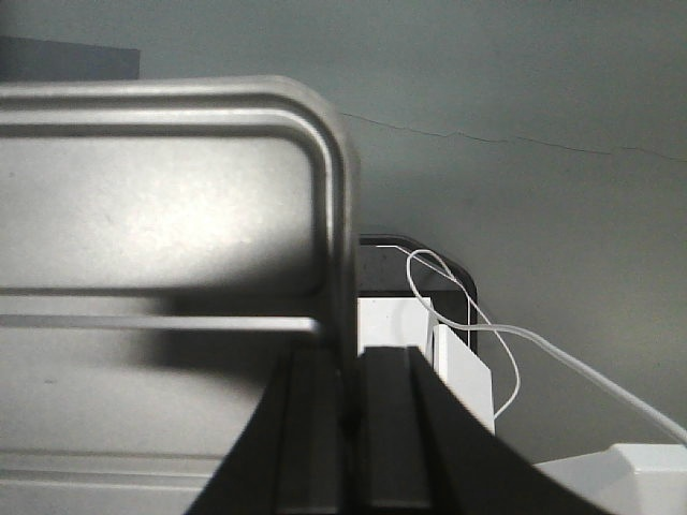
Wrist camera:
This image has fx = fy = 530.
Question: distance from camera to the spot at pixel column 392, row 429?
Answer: 90 mm

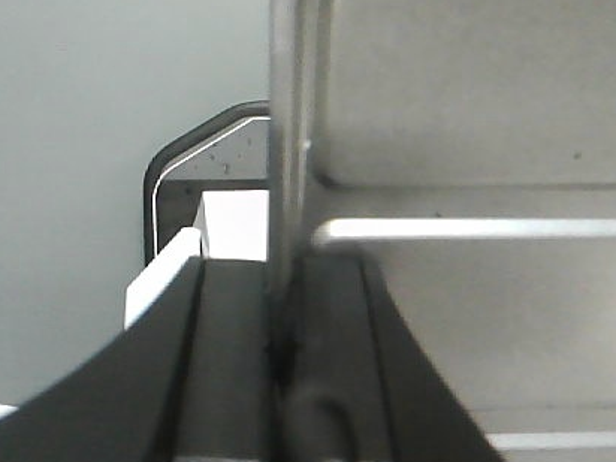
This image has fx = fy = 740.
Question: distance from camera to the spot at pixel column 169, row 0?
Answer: 890 mm

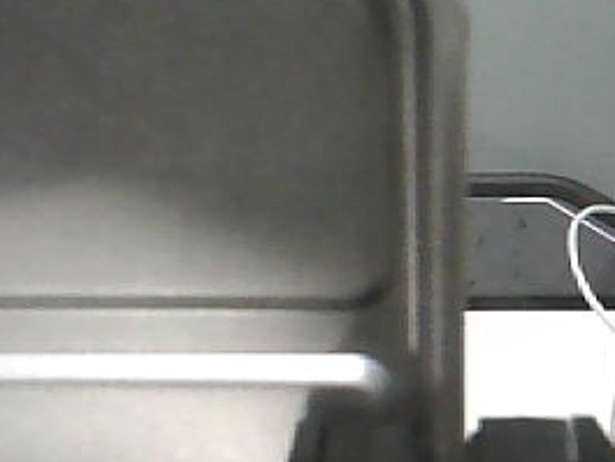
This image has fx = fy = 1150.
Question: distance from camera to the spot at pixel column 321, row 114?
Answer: 128 mm

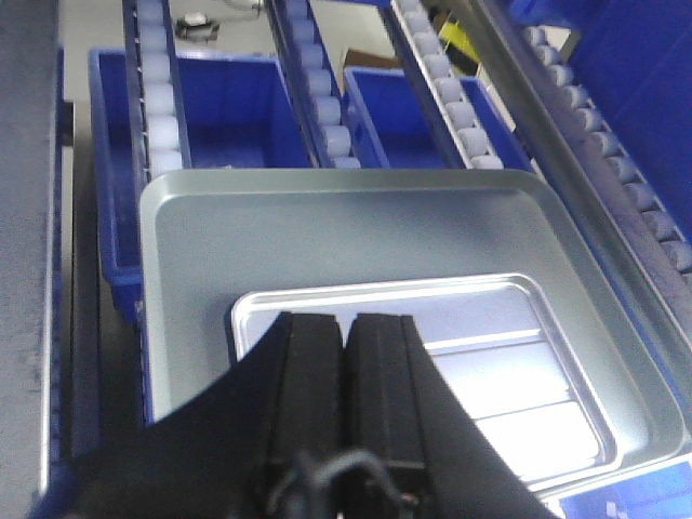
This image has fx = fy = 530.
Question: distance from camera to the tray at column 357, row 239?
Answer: 393 mm

